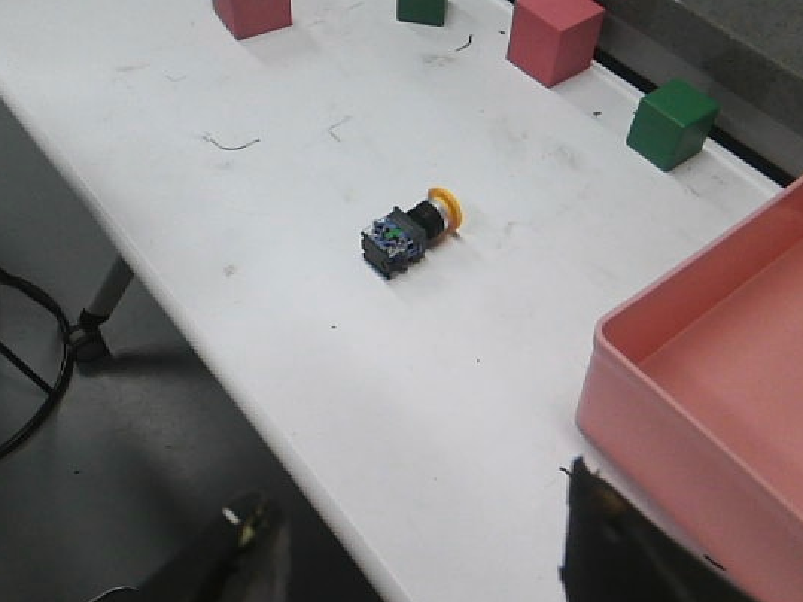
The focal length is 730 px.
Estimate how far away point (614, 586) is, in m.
0.09
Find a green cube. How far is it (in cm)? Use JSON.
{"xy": [675, 116], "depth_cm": 60.0}
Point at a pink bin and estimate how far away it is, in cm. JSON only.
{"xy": [735, 397], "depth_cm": 50.1}
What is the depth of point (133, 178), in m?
0.60
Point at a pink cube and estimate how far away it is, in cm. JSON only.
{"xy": [553, 39], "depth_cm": 65.4}
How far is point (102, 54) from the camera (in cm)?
68.6
